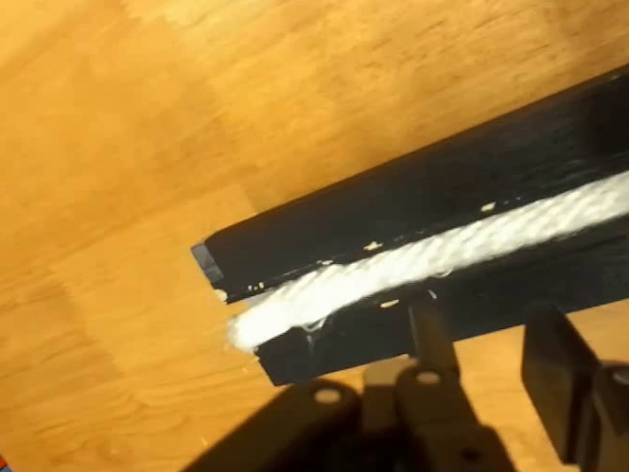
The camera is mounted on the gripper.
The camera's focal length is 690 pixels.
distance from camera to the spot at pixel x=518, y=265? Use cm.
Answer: 22.3 cm
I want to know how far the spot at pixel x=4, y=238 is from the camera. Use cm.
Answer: 39.7 cm
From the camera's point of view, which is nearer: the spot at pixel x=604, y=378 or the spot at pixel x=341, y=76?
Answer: the spot at pixel x=604, y=378
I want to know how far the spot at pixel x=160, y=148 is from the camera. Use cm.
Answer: 33.1 cm
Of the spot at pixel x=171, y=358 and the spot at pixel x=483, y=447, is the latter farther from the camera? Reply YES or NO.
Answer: NO
